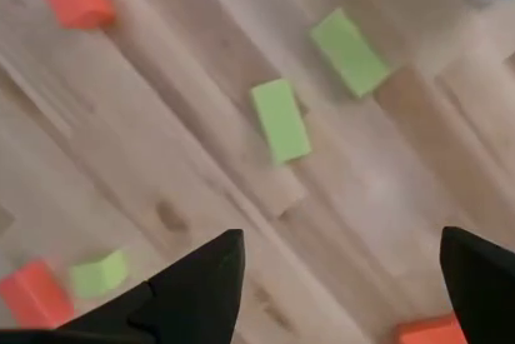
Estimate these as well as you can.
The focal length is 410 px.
- Which way in the image, up or down, should the robot move the lime green block at x=339, y=38 to put it at the red-orange bar block at x=30, y=290?
- Down.
- On which side of the red-orange bar block at x=30, y=290 does the gripper appear in the picture, right or left?
- Right.
- I need the red-orange bar block at x=30, y=290 at the lime green block at x=339, y=38. Do I move it left or right in the picture?
- Right.
